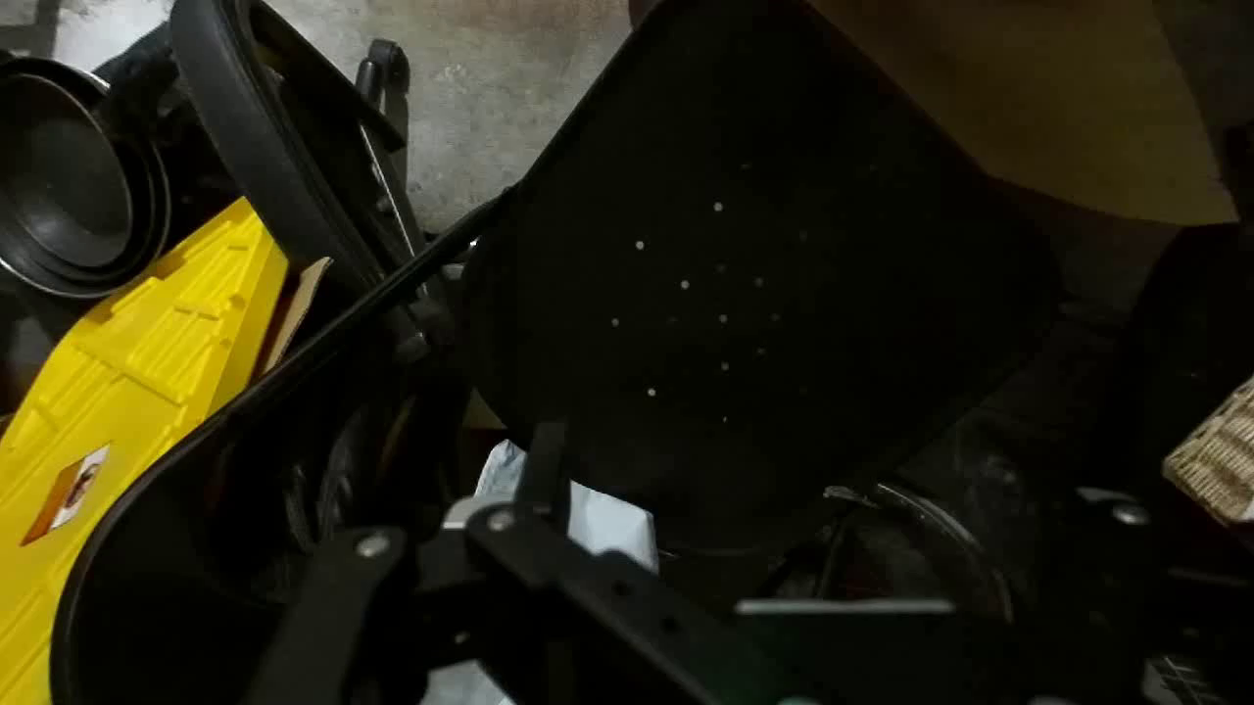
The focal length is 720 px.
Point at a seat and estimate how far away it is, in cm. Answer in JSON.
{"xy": [784, 255], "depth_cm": 57.1}
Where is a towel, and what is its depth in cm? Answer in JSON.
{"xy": [609, 524], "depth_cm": 62.3}
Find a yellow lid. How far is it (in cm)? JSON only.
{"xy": [148, 362], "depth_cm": 79.8}
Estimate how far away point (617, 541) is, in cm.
60.4
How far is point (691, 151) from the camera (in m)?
0.557
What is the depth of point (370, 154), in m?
1.036
